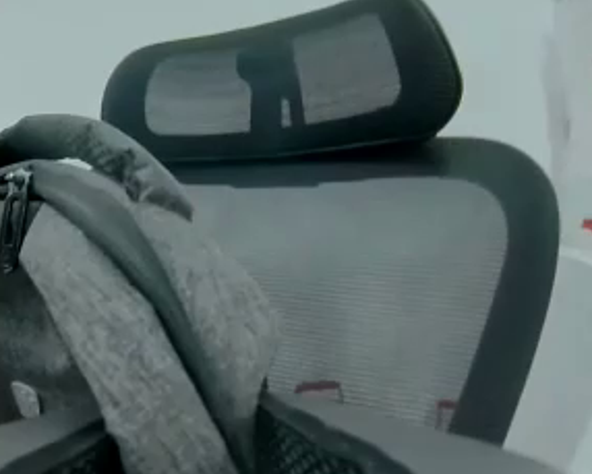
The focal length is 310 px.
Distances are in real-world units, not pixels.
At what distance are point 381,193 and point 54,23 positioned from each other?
1134mm

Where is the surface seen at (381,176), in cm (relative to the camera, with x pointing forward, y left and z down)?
(28.5, -7.7, -5.3)

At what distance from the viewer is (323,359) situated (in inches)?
10.60

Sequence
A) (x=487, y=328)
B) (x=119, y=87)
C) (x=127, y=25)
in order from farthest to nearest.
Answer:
(x=127, y=25)
(x=119, y=87)
(x=487, y=328)

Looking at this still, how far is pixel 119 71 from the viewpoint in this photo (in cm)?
28.4

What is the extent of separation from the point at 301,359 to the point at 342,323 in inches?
1.89

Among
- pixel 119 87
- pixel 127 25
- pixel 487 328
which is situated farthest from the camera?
pixel 127 25

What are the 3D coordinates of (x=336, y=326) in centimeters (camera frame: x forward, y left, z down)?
(27.3, -3.7, 7.6)

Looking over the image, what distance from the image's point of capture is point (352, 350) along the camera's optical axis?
26.6cm

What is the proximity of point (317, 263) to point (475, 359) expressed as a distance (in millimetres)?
154

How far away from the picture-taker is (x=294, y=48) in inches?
11.80

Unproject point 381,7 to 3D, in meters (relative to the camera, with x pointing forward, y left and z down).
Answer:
(0.251, -0.086, -0.201)

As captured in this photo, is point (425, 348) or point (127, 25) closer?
point (425, 348)

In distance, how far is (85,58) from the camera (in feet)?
2.259

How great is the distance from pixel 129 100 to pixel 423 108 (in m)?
0.290

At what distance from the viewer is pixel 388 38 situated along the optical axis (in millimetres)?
247

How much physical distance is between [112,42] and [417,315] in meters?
0.931

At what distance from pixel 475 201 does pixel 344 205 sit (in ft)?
0.364

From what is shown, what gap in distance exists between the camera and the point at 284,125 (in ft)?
0.975

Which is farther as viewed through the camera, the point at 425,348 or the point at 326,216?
the point at 326,216

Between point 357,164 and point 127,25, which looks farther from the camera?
point 127,25

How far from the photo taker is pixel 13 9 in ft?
2.360

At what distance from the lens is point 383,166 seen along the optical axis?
28.5 centimetres
